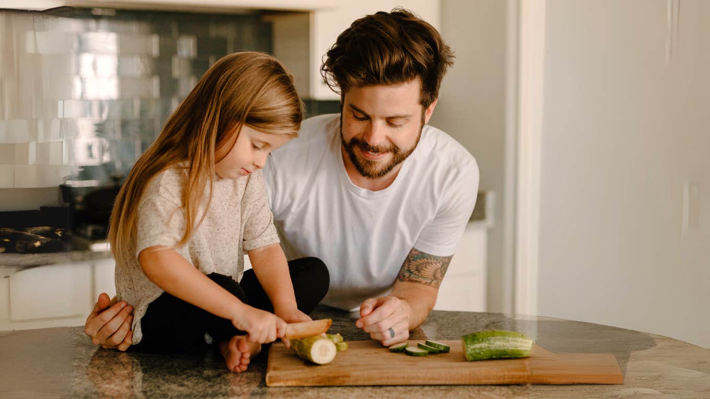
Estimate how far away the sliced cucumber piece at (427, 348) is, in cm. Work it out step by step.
Edges: (417, 343), (441, 352)
Actual size ≈ 5.3 cm
Size in pixels = √((441 − 417)² + (352 − 343)²) = 26 px
Focal length ≈ 710 px
Depth = focal length × actual size / size in pixels = 710 × 5.3 / 26 = 144.7 cm
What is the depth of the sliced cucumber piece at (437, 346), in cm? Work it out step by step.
Edges: (424, 341), (450, 350)
Actual size ≈ 5.4 cm
Size in pixels = √((450 − 424)² + (350 − 341)²) = 28 px
Depth = focal length × actual size / size in pixels = 710 × 5.4 / 28 = 136.9 cm
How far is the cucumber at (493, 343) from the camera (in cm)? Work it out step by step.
Edges: (462, 346), (533, 342)
Actual size ≈ 13.9 cm
Size in pixels = √((533 − 462)² + (346 − 342)²) = 71 px
Depth = focal length × actual size / size in pixels = 710 × 13.9 / 71 = 139.0 cm
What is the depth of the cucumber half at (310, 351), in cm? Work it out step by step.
Edges: (291, 349), (337, 349)
Actual size ≈ 8.6 cm
Size in pixels = 337 − 291 = 46 px
Depth = focal length × actual size / size in pixels = 710 × 8.6 / 46 = 132.7 cm
